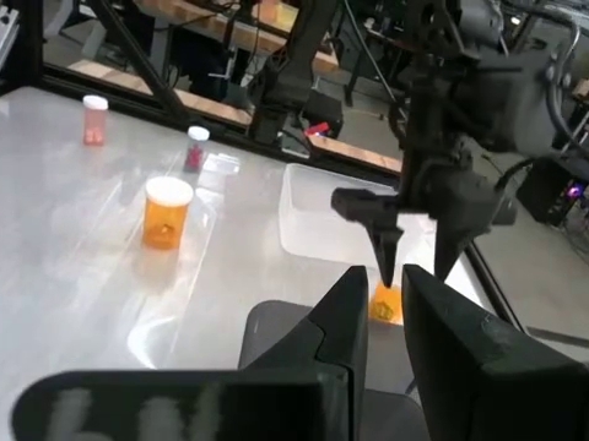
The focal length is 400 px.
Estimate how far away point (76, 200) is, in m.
0.433
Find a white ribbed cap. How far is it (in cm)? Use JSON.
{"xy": [196, 132], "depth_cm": 53.5}
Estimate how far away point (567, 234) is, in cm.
330.4
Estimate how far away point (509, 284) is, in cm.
231.9
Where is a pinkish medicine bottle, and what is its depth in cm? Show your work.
Pixel: (95, 103)
Edge pixels: (95, 96), (95, 145)
Size in pixels = 145 − 96 = 49 px
True size ≈ 6.3 cm
Depth = focal length × true size / size in pixels = 400 × 6.3 / 49 = 51.4 cm
